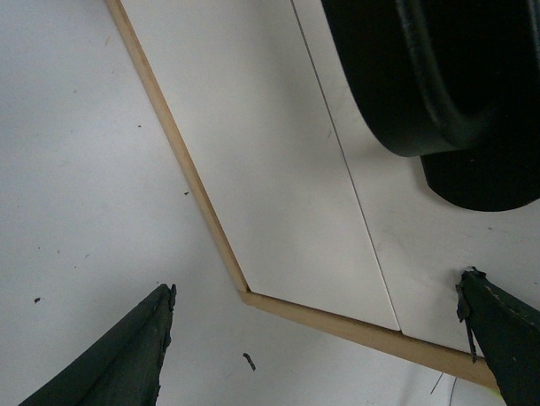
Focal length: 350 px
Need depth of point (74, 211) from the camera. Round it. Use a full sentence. The estimated depth of point (74, 211) from the camera is 17 cm.
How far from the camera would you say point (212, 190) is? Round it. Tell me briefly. The image puts point (212, 190) at a depth of 19 cm.
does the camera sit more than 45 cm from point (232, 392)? No
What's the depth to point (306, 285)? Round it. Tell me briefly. Measured from the camera, point (306, 285) is 16 cm away.
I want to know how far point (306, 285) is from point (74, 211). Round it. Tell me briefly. Between point (306, 285) and point (74, 211), the distance is 12 cm.
